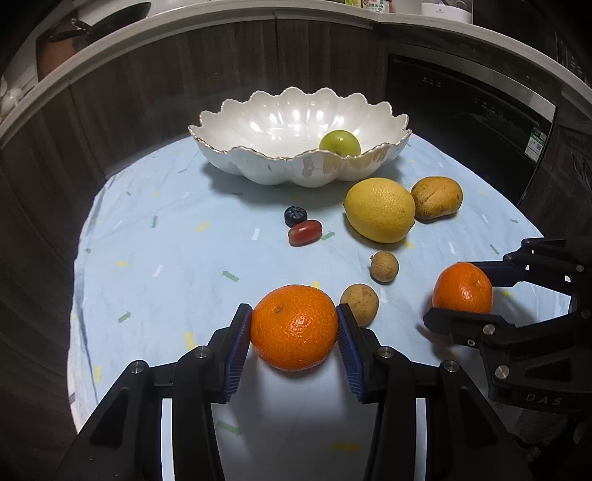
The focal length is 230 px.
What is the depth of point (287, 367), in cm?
9.8
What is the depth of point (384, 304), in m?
0.15
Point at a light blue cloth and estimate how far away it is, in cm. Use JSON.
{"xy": [173, 222], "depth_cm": 21.3}
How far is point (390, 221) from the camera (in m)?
0.16
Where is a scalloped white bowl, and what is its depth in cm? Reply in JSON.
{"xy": [266, 139], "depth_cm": 32.7}
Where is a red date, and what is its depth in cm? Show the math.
Pixel: (305, 232)
Edges: (288, 238), (322, 227)
Apparent size = √((322 - 288)² + (238 - 227)²) = 36 px
Physical size ≈ 3.0 cm
Depth = focal length × physical size / apparent size = 230 × 3.0 / 36 = 19.2 cm
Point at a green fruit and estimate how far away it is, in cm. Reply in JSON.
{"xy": [342, 142], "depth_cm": 22.2}
